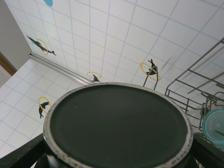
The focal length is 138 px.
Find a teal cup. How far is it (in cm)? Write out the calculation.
Location: (214, 126)
Endpoints: (212, 110), (212, 142)
Size in pixels = 142 - 110 = 32 px
Physical size ≈ 5.1 cm
Depth = focal length × physical size / size in pixels = 138 × 5.1 / 32 = 22.0 cm
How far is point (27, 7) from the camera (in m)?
0.563
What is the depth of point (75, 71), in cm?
82.8
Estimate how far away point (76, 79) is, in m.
0.842
